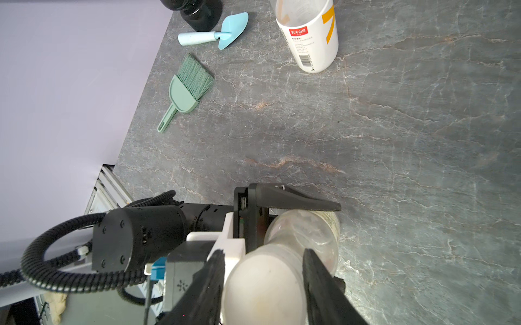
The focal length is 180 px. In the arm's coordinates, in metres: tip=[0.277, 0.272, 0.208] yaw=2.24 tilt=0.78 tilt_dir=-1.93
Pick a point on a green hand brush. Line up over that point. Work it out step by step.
Green hand brush: pixel (192, 80)
Going straight down, the gripper lands at: (263, 262)
Gap right in the image ≈ -0.281 m
Gap up in the image ≈ 0.276 m
Image right, in the arm's axes = (cos(yaw), sin(yaw)) = (cos(2.24), sin(2.24)) = (-0.620, 0.784)
Image up, in the arm's axes = (-sin(yaw), cos(yaw)) = (-0.784, -0.620)
Move = gap right × image right + gap up × image up = -0.281 × (-0.620, 0.784) + 0.276 × (-0.784, -0.620) = (-0.042, -0.391) m
Goal = tip + move = (0.277, 0.272) + (-0.042, -0.391) = (0.235, -0.119) m
Length of the move = √((-0.042)² + (-0.391)²) = 0.393 m
Lined up to begin with (within 0.02 m)? 0.393 ≥ 0.02, so no
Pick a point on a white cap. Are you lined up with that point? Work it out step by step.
White cap: pixel (263, 295)
Going straight down, the gripper lands at: (263, 262)
Gap right in the image ≈ 0.008 m
Gap up in the image ≈ -0.008 m
Image right, in the arm's axes = (cos(yaw), sin(yaw)) = (cos(2.24), sin(2.24)) = (-0.620, 0.784)
Image up, in the arm's axes = (-sin(yaw), cos(yaw)) = (-0.784, -0.620)
Move = gap right × image right + gap up × image up = 0.008 × (-0.620, 0.784) + (-0.008) × (-0.784, -0.620) = (0.001, 0.011) m
Goal = tip + move = (0.277, 0.272) + (0.001, 0.011) = (0.278, 0.283) m
Length of the move = √(0.001² + 0.011²) = 0.011 m
Lined up (within 0.02 m)? 0.011 < 0.02, so yes
